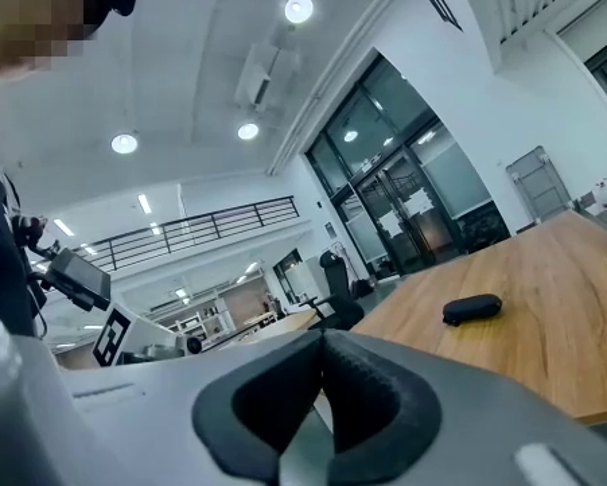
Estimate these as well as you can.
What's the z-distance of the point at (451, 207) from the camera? approx. 3.032 metres
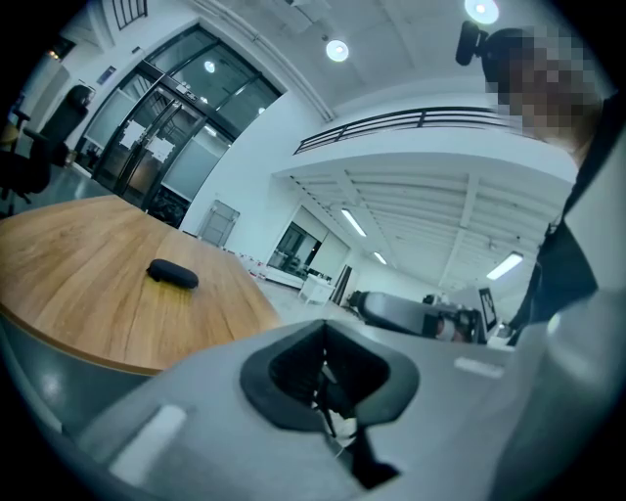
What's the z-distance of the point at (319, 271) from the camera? approx. 5.522 metres
